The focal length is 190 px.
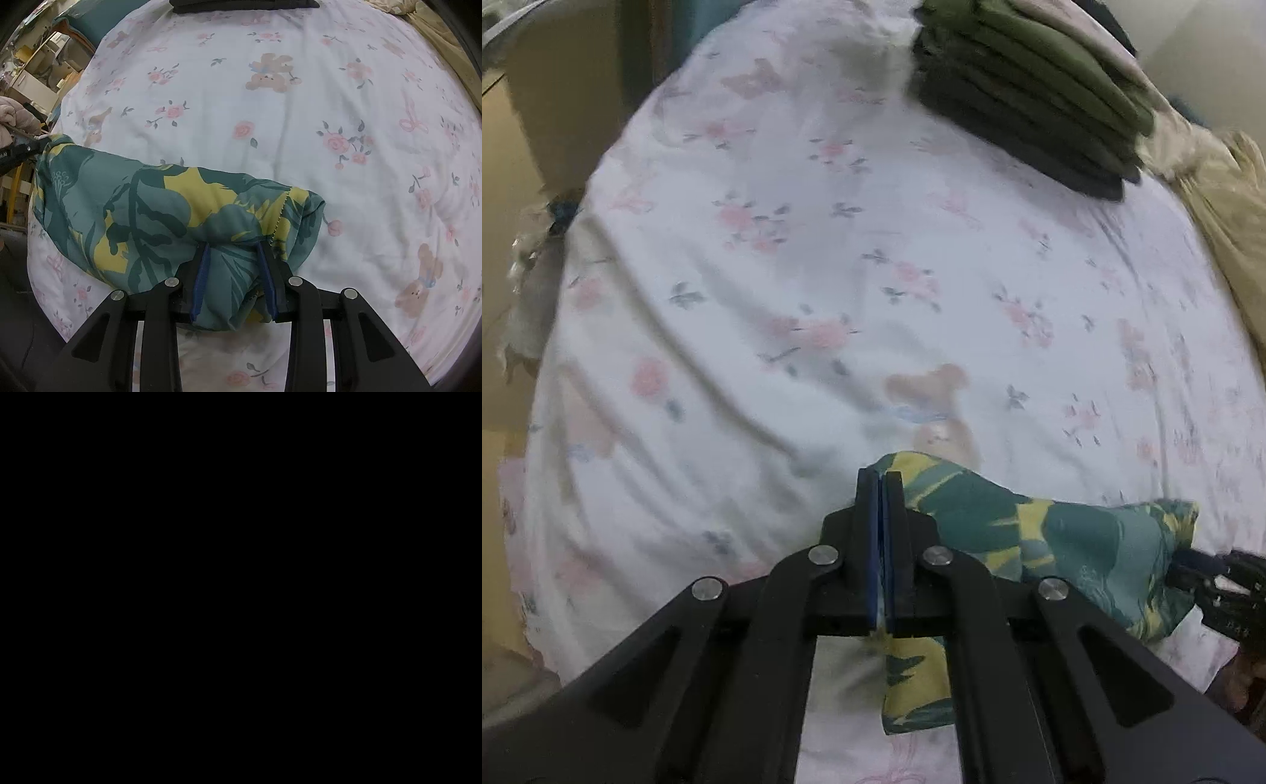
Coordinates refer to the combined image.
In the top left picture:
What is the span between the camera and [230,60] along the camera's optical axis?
18.2 cm

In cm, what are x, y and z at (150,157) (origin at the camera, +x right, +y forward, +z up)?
(-8.3, 16.7, 4.3)

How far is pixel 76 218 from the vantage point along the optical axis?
112mm

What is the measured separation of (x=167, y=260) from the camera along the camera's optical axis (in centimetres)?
11.2

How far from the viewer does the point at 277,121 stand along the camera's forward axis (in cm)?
15.2

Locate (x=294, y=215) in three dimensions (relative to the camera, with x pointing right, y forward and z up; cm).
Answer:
(3.7, 10.7, -0.9)

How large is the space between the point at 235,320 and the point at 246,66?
245 mm

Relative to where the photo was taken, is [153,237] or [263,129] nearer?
[153,237]

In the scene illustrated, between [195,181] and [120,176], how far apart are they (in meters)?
0.06

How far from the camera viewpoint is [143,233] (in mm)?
108

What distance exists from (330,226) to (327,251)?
19 mm

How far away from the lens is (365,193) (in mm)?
123

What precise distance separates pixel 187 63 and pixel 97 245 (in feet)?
0.78

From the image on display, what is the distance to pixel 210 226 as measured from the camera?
0.10 metres

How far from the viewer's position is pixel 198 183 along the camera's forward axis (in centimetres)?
11.0

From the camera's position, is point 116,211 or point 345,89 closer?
point 116,211

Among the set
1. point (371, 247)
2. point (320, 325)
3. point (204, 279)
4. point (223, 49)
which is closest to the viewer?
point (320, 325)

